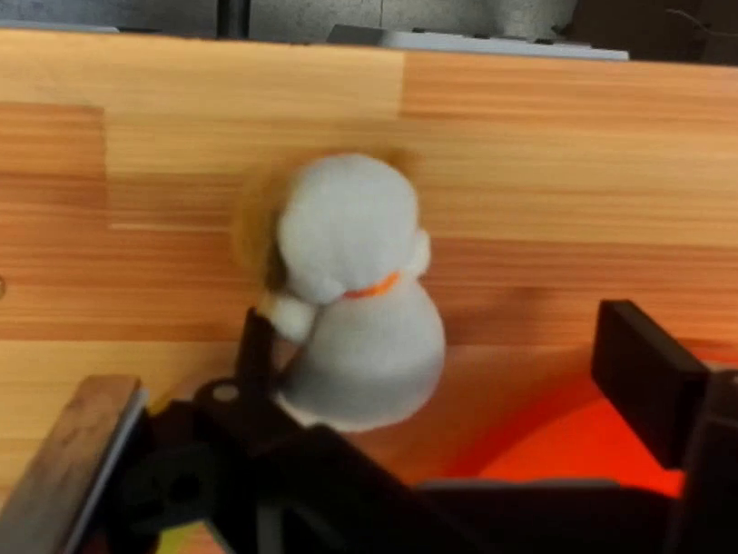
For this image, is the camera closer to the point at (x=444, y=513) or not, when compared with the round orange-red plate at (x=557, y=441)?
Yes.

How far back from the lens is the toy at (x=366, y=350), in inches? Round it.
Approximately 6in.

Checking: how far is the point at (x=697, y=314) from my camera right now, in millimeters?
Approximately 197mm.

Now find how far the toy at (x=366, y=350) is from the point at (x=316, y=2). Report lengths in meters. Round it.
Approximately 0.60m.

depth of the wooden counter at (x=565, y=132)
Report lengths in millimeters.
Approximately 169mm.

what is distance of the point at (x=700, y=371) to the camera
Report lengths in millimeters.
Approximately 131mm.

